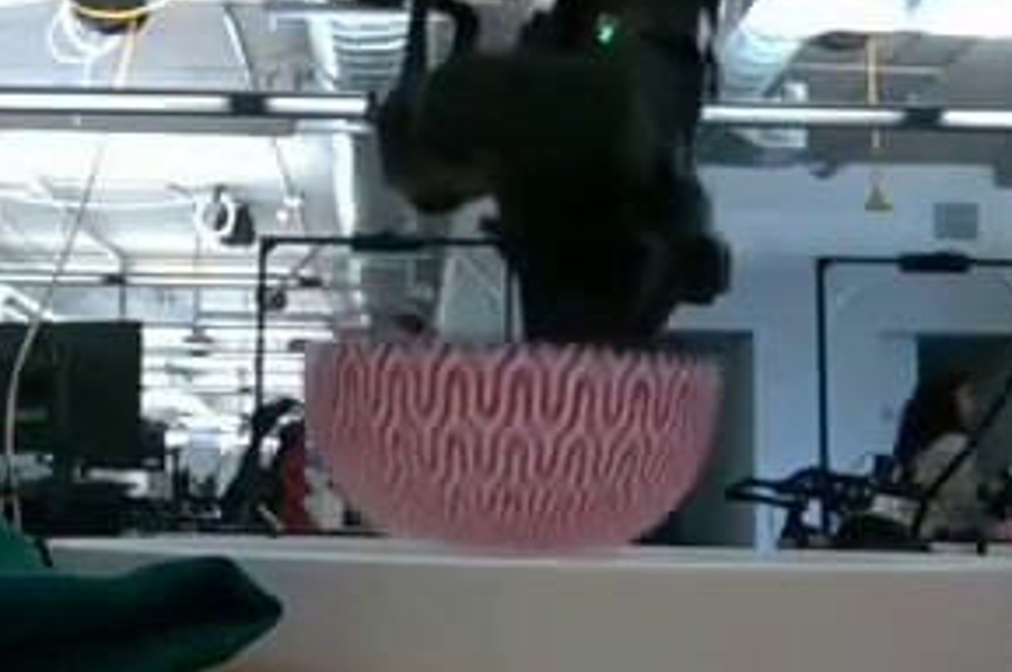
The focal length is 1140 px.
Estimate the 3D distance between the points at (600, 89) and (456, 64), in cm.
4.2
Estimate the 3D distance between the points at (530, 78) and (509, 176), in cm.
11.4
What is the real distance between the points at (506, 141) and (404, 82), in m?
0.09
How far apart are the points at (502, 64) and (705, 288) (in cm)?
15.8
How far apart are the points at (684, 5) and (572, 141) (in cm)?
10.6
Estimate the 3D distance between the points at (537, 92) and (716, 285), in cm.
16.4
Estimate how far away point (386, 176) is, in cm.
40.2
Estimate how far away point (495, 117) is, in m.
0.31
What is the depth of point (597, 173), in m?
0.37
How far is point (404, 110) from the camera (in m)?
0.38
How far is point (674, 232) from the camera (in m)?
0.43
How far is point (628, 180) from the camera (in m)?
0.32
